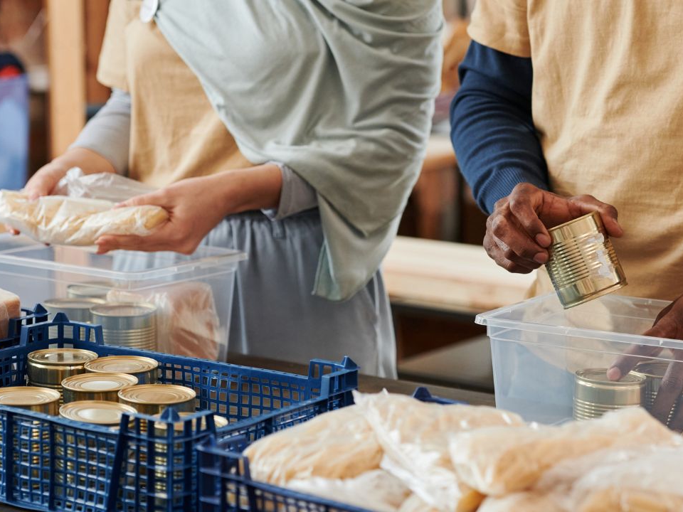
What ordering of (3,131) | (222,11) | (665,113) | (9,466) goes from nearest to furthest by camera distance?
(9,466) < (665,113) < (222,11) < (3,131)

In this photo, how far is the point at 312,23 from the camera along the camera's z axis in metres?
1.53

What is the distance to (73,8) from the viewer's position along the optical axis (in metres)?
3.27

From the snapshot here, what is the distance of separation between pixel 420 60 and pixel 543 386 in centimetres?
71

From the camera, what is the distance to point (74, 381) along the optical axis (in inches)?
38.9

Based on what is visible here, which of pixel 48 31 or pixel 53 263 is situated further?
pixel 48 31

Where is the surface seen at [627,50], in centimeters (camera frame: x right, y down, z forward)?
(37, -26, 126)

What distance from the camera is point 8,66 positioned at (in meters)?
3.28

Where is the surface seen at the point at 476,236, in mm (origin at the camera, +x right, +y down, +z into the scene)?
(599, -87, 4371)

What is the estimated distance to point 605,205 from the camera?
1.11 meters

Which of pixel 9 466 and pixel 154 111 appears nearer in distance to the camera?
pixel 9 466

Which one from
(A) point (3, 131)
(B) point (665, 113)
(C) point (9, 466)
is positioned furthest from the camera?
(A) point (3, 131)

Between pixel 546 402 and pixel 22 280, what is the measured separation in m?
0.75

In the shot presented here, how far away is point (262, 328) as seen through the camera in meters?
1.65

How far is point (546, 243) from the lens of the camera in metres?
1.05

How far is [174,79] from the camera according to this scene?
1.63 metres

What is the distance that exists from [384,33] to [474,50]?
142 millimetres

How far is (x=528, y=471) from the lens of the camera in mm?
667

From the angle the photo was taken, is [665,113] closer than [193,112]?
Yes

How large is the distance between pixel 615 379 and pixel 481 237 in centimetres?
341

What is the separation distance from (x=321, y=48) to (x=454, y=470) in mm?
954

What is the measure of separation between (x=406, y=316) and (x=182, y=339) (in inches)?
102

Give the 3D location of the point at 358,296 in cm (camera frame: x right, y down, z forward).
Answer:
(3, 7, 169)
